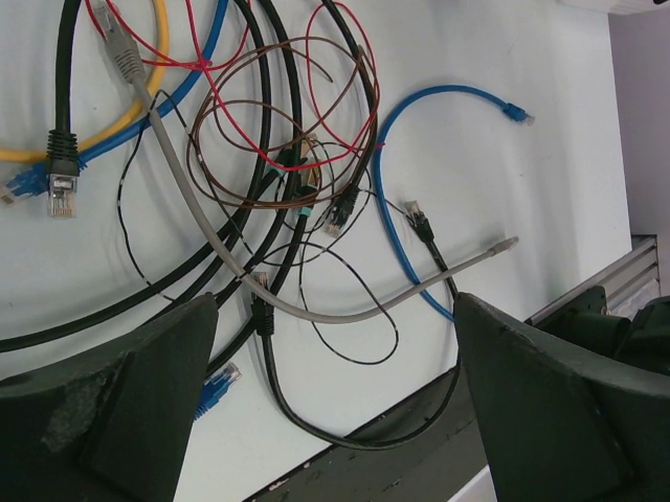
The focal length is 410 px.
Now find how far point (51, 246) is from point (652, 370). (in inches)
Roughly 20.0 inches.
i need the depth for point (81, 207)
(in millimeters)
Roughly 226 millimeters.
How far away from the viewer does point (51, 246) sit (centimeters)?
Roughly 21.8 centimeters.
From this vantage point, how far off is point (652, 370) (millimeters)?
Roughly 396 millimeters.
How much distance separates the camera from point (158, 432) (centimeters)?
Roughly 10.1 centimeters.
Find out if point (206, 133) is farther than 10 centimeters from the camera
Yep.
